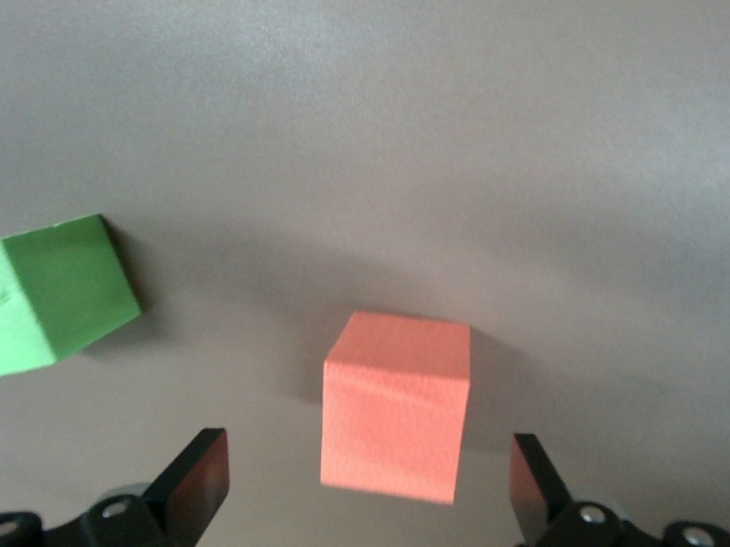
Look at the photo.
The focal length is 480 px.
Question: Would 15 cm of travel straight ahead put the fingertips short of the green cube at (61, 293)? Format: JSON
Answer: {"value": false}

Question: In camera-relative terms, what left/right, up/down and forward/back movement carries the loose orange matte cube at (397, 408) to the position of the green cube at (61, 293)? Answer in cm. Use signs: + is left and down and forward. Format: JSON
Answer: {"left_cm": 15.7, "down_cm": -4.6, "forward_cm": 2.7}

